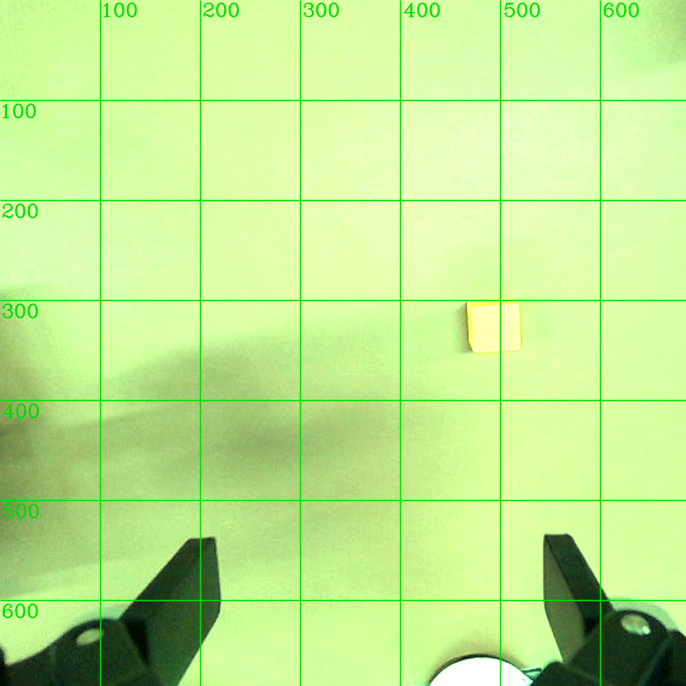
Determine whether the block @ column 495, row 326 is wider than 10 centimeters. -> no
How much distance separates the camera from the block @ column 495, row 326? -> roughly 58.0 centimeters
